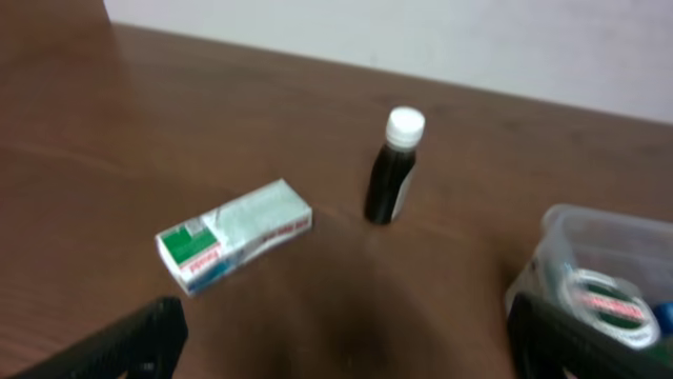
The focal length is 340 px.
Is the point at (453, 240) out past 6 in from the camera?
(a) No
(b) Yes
(b)
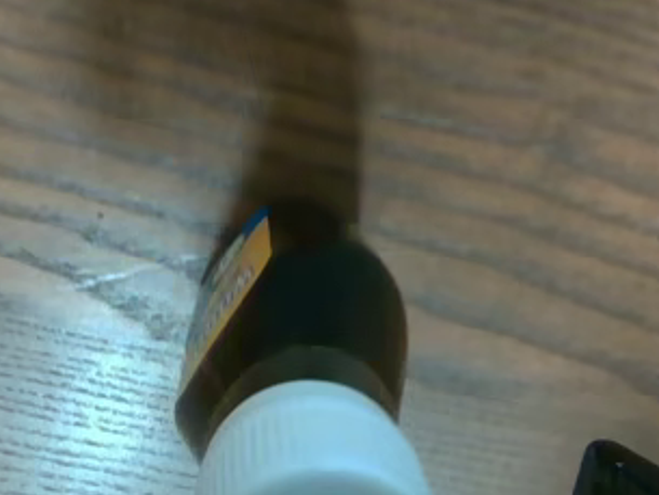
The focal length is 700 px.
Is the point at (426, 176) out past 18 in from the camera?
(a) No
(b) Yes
(a)
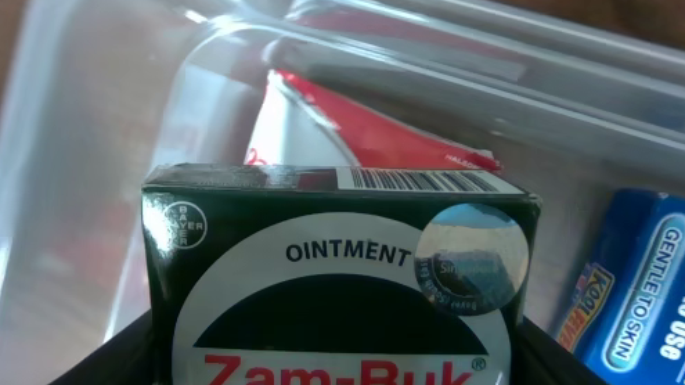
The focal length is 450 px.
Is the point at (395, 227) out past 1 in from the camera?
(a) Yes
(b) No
(a)
